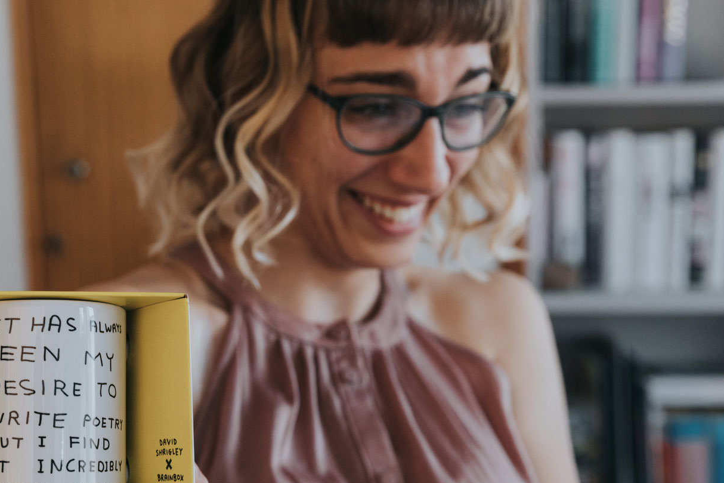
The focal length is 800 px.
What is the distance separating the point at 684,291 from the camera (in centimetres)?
131

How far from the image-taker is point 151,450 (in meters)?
0.42

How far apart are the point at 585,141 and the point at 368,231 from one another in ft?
2.15

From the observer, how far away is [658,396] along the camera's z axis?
1.30 metres

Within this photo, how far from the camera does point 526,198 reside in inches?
42.8

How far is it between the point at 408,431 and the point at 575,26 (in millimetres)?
772

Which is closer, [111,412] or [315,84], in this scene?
[111,412]

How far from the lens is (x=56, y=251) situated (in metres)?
0.85

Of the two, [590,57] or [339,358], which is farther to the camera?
[590,57]

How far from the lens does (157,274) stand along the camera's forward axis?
766 millimetres

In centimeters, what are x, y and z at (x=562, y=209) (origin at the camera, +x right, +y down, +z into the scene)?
(31, -5, 129)

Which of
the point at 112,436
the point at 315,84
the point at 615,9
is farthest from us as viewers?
the point at 615,9

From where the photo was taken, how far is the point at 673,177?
4.28 feet

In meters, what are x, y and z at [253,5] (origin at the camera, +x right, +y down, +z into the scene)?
(-0.10, -0.22, 0.76)

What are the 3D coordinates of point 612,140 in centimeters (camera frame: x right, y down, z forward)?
(38, -15, 129)

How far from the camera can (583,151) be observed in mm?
1295

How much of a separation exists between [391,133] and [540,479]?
1.35 feet

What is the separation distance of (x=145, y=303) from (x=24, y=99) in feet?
1.66

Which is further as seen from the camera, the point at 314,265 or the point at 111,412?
the point at 314,265

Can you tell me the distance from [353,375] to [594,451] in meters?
0.66

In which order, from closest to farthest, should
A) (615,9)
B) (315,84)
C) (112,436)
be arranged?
(112,436)
(315,84)
(615,9)

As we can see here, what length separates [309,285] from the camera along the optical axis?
0.84 m

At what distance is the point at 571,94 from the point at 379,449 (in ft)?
2.35
